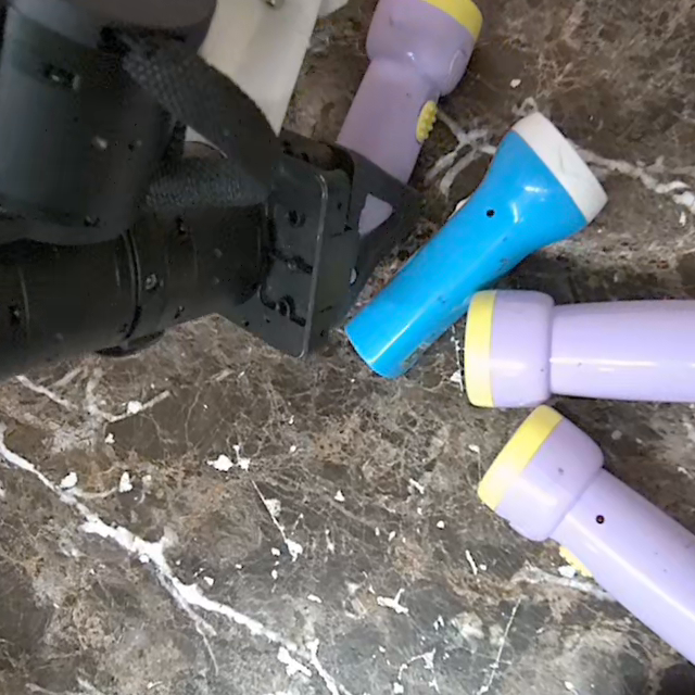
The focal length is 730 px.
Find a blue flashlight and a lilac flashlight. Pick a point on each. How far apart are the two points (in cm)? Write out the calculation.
Blue flashlight: pixel (535, 199), depth ~ 28.4 cm
Lilac flashlight: pixel (550, 489), depth ~ 27.8 cm
Difference in the image plane ~ 10.5 cm
Depth difference = 28.4 - 27.8 = 0.6 cm
Straight-line distance = sqrt(difference in the image plane**2 + depth difference**2) = sqrt(10.5**2 + 0.6**2) = 10.5 cm
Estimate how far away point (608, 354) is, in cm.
27.7
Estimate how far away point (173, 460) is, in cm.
39.0
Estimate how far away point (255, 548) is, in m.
0.369
